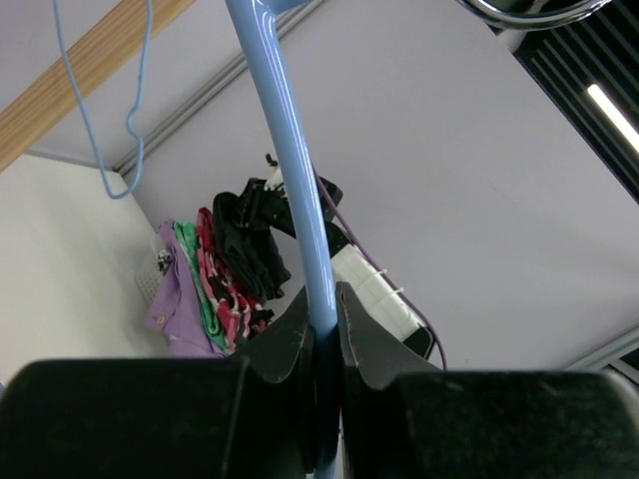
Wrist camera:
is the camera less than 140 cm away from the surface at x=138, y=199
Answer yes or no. Yes.
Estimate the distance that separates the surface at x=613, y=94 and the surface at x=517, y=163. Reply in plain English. Roughly 223.9 cm.
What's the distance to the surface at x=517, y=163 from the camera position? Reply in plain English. It's 84.4 cm away.
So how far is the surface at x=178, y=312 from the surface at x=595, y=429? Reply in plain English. About 72.1 cm.
